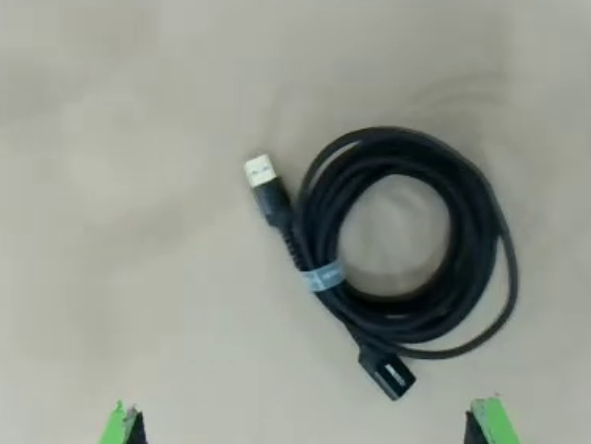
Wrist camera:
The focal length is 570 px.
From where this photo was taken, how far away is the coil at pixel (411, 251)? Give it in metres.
0.287
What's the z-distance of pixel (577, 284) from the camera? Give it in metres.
0.292
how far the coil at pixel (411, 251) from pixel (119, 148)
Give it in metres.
0.157
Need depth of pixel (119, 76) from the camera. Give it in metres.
0.269
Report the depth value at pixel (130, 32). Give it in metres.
0.265
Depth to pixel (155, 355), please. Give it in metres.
0.296
